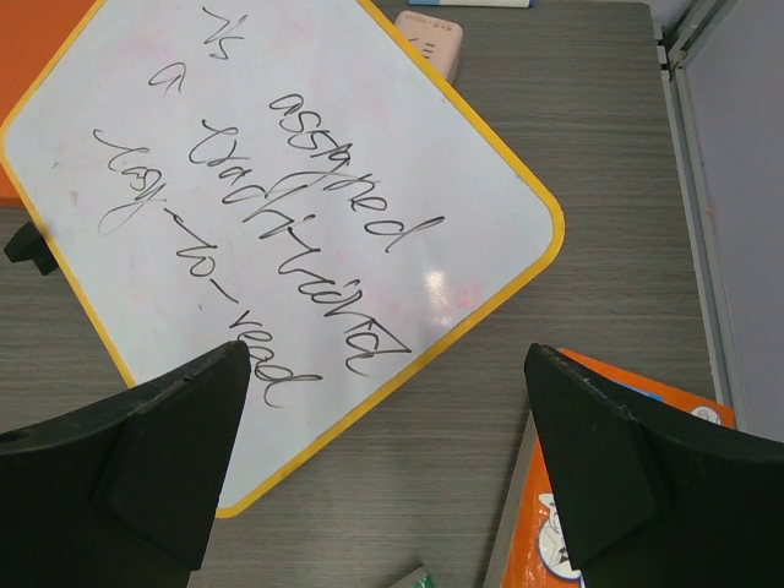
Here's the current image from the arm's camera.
### If an object at the centre and the whiteboard at (246, 170) were listed from left to right, would the whiteboard at (246, 170) be listed before or after the centre object?
before

### Which half of the picture would contain the part of the whiteboard at (246, 170), left or right, after a flip that keeps the top and bottom edges where they are?
right

